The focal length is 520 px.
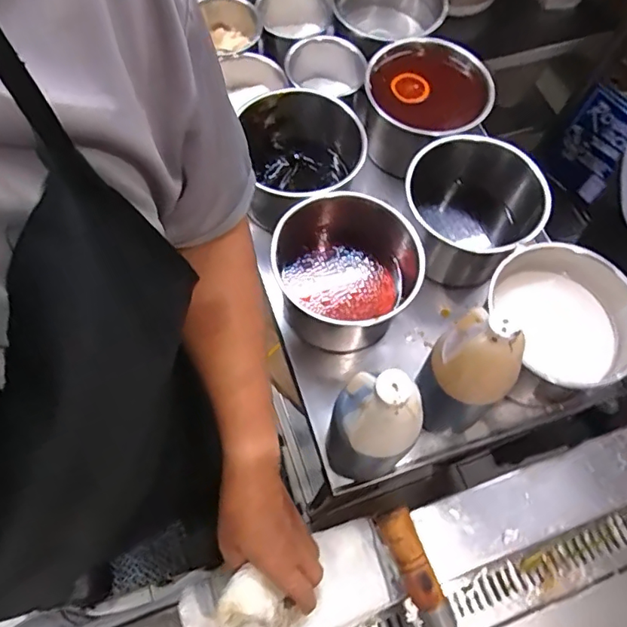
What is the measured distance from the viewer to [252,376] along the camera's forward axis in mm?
473

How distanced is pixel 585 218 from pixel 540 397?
1.106 m

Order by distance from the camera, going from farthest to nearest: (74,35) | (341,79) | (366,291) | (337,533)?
(341,79), (366,291), (337,533), (74,35)

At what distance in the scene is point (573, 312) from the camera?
2.185 ft

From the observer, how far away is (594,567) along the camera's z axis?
0.613 m

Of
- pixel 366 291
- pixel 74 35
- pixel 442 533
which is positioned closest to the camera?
pixel 74 35

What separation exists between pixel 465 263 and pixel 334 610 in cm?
45.9

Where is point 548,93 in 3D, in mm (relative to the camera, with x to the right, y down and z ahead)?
(717, -671, 1591)

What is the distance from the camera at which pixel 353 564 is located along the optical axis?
0.536 m

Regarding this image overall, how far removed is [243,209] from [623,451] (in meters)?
0.528

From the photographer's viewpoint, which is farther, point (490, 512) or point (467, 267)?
point (467, 267)

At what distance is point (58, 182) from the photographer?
21.8 centimetres

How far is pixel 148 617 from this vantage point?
51.8cm

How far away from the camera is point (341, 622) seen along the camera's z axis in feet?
1.706

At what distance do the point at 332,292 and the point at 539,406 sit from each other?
0.293 metres

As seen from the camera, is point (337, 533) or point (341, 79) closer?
point (337, 533)

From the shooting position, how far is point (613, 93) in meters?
1.371

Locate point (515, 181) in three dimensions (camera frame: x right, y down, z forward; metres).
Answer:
(0.268, -0.174, 0.690)

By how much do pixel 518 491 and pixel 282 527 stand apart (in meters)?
0.289

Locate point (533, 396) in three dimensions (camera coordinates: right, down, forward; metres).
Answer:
(0.273, 0.103, 0.647)

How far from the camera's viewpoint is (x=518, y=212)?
70.7 centimetres

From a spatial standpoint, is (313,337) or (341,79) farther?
(341,79)

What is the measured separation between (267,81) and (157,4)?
1.708ft
